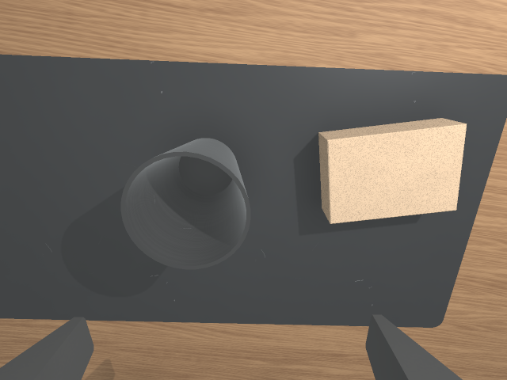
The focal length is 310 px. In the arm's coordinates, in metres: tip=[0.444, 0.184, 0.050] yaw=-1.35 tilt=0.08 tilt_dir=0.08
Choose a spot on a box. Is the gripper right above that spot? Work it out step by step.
Box: pixel (390, 169)
Where the gripper would land: (240, 191)
Error right in the image ~ 0.134 m
Error up in the image ~ 0.008 m
Image right, in the arm's axes = (cos(yaw), sin(yaw)) = (cos(-1.35), sin(-1.35)) = (0.219, -0.976)
Image up, in the arm's axes = (-sin(yaw), cos(yaw)) = (0.976, 0.219)
Move = error right * image right + error up * image up = 0.134 * (0.219, -0.976) + 0.008 * (0.976, 0.219) = (0.037, -0.129) m
New position = tip + move = (0.444, 0.184) + (0.037, -0.129) = (0.481, 0.055) m
Length of the move = sqrt(0.037**2 + (-0.129)**2) = 0.134 m
Lined up (within 0.02 m)? 0.134 >= 0.02, so no
